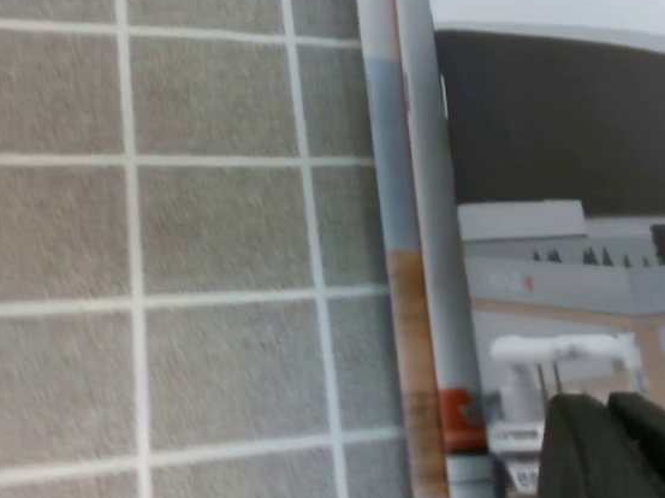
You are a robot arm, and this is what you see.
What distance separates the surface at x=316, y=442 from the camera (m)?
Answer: 0.184
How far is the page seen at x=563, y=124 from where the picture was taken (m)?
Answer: 0.216
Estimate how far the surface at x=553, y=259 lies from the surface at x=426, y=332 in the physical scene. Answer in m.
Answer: 0.041
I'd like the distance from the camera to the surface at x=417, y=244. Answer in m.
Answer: 0.199
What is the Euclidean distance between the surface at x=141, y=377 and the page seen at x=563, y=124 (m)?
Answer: 0.139
